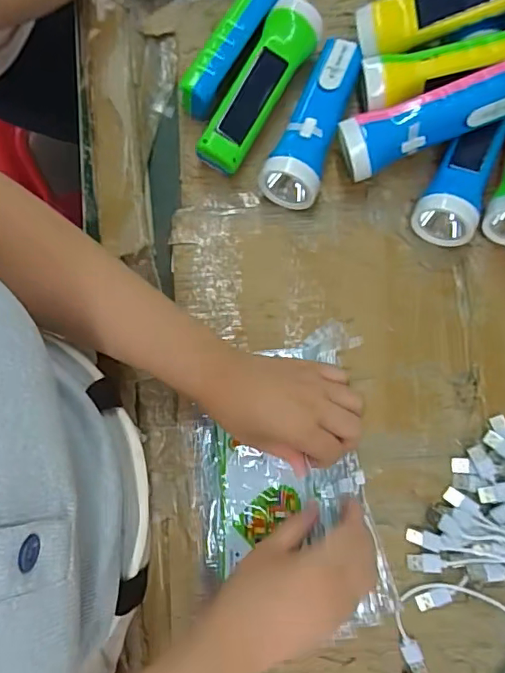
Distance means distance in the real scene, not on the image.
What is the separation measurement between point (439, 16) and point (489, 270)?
0.761 ft

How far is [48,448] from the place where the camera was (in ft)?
0.647

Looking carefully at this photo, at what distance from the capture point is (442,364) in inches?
18.19

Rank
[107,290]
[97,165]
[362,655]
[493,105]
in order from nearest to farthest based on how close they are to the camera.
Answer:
[107,290], [362,655], [493,105], [97,165]

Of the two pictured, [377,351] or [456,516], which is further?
[377,351]

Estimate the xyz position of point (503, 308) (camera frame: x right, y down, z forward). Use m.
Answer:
(0.226, -0.024, 0.475)

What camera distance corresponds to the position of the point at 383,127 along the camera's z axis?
0.454m

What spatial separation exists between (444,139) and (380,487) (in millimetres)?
311

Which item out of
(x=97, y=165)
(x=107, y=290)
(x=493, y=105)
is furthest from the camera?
(x=97, y=165)

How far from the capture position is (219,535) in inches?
16.50

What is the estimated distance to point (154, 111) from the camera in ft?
1.724

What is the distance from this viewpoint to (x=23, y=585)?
0.168m

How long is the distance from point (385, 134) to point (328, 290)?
13.9cm

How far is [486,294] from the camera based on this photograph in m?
0.478

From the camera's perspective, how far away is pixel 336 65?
0.493 metres

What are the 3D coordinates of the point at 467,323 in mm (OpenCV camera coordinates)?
(193, -11, 471)

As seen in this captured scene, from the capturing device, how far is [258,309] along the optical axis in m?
0.474

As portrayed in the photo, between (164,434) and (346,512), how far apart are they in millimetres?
169

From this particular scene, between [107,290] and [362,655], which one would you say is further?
[362,655]

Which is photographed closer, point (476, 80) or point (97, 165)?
point (476, 80)

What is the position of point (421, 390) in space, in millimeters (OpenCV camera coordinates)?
(148, 49, 456)

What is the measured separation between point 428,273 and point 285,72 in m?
0.229

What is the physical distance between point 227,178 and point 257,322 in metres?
0.145
